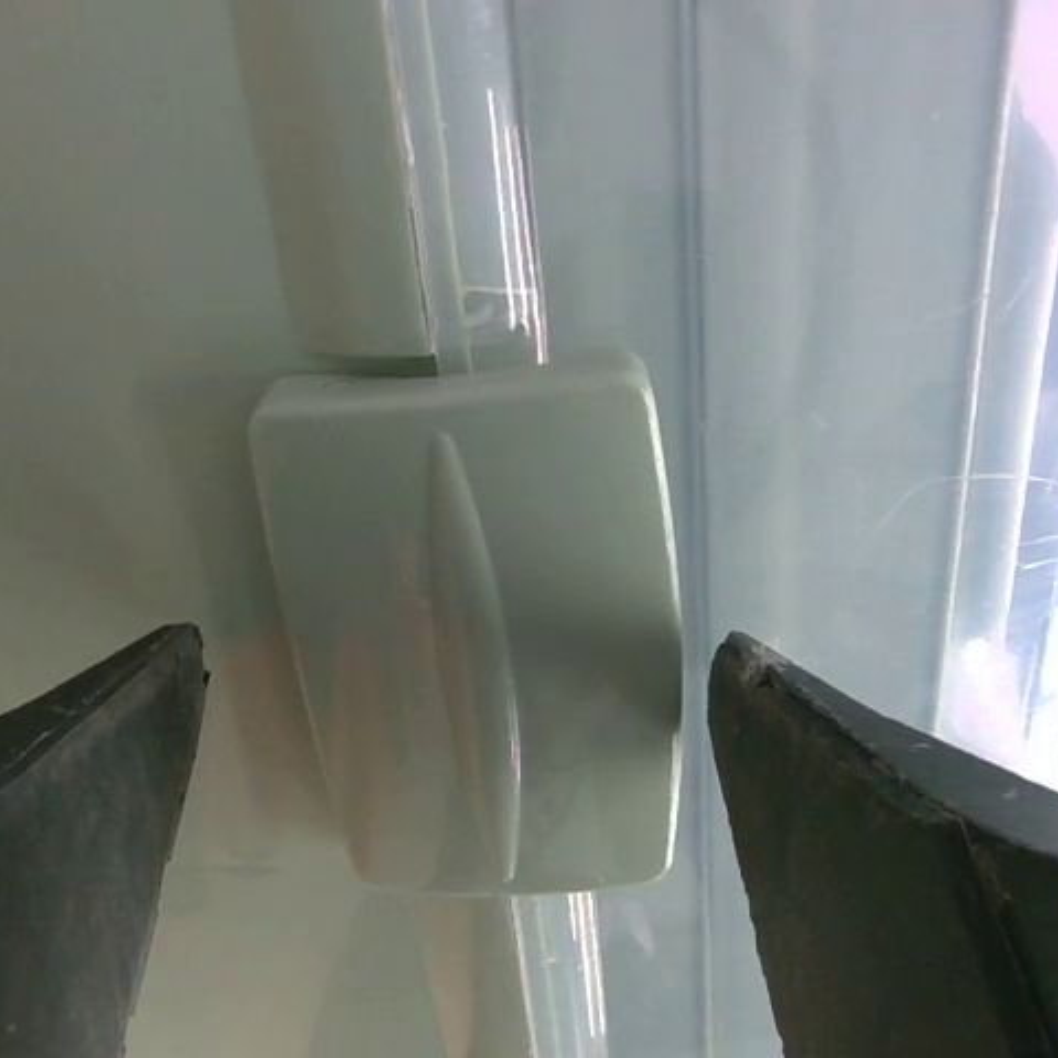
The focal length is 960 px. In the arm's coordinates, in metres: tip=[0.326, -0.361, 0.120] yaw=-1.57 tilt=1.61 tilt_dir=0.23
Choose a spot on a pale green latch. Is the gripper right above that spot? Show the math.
Pale green latch: pixel (468, 640)
Going straight down, the gripper lands at: (265, 677)
Error right in the picture ≈ -0.011 m (measured in the arm's xy plane; from this camera angle, the point appears right of the landing spot)
Error up in the picture ≈ -0.010 m (measured in the arm's xy plane; from this camera angle, the point appears above the landing spot)
Picture right, in the arm's axes = (cos(yaw), sin(yaw)) = (cos(-1.57), sin(-1.57)) = (0.001, -1.000)
Picture up, in the arm's axes = (-sin(yaw), cos(yaw)) = (1.000, 0.001)
Move = error right × picture right + error up × picture up = -0.011 × (0.001, -1.000) + (-0.010) × (1.000, 0.001) = (-0.010, 0.011) m
Goal = tip + move = (0.326, -0.361) + (-0.010, 0.011) = (0.316, -0.350) m
Distance to move = √((-0.010)² + 0.011²) = 0.015 m
Lined up (within 0.02 m)? 0.015 < 0.02, so yes
